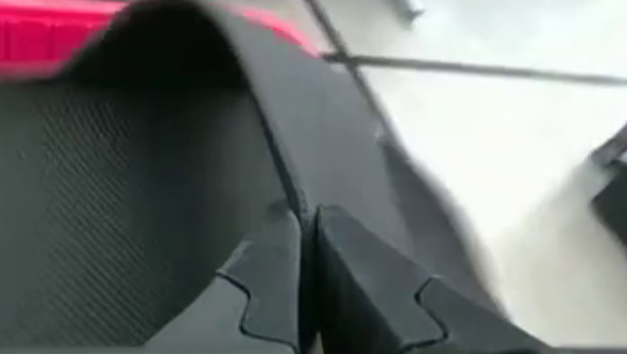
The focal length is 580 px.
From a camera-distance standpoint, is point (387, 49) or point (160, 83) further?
point (387, 49)

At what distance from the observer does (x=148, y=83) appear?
6.81 inches

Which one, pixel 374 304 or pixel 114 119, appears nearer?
pixel 374 304

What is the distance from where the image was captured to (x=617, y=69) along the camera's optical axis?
3412mm

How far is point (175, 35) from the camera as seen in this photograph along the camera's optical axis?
16.2cm

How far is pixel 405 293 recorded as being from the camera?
0.072 metres

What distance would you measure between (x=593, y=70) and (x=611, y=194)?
123.7cm

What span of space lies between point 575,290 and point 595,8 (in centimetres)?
258.5

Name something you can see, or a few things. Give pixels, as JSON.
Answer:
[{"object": "slide", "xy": [272, 189]}]

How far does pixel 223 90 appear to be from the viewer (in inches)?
6.92

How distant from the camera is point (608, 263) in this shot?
7.274ft

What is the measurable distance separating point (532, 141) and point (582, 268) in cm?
65.2

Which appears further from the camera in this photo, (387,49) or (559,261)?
(387,49)

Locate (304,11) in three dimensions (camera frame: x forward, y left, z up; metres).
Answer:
(2.562, 0.043, 0.736)

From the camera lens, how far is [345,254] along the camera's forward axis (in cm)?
8.3

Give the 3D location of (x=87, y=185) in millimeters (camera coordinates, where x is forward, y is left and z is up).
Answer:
(162, 65, -3)

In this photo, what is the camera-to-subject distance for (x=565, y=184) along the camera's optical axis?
2456 mm

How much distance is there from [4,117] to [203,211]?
0.063 m
